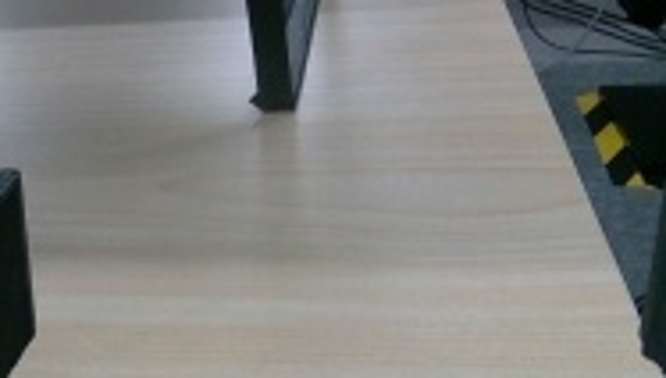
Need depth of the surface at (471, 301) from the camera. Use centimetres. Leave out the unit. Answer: 24.9
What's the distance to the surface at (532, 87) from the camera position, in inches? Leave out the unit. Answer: 14.4
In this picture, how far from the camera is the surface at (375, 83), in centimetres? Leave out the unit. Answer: 37.5
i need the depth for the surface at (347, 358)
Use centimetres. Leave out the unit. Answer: 23.0
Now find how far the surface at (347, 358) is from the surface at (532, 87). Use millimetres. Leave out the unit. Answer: 188
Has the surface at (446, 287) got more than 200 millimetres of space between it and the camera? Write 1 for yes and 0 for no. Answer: 1
